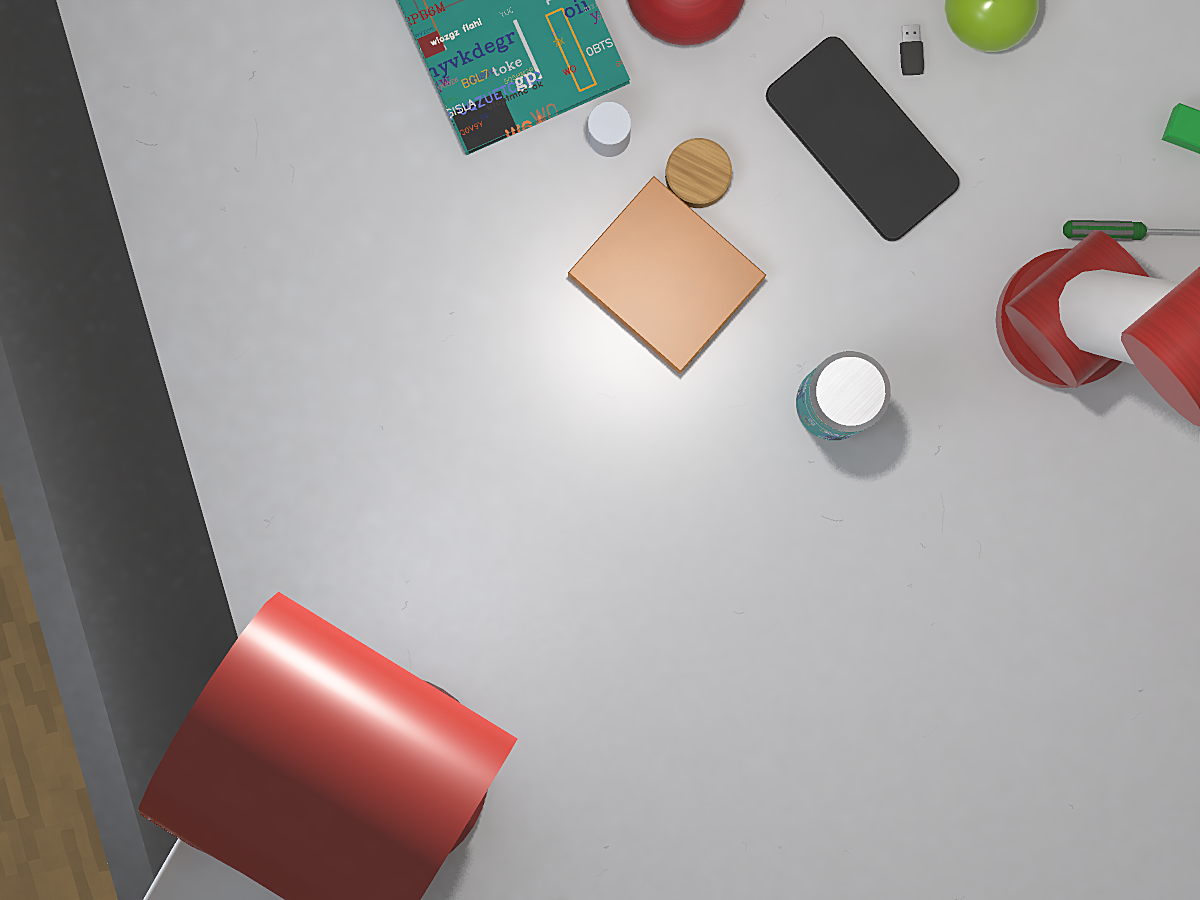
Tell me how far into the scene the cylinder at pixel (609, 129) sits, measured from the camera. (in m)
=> 1.87 meters
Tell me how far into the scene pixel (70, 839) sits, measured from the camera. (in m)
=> 2.62 meters
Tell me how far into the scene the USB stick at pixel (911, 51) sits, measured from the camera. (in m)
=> 1.92 meters
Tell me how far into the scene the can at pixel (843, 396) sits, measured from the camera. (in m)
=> 1.78 meters
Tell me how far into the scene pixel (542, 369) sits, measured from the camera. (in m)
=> 1.92 meters
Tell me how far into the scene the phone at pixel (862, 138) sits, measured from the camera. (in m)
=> 1.92 meters
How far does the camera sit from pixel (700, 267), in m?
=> 1.89 meters
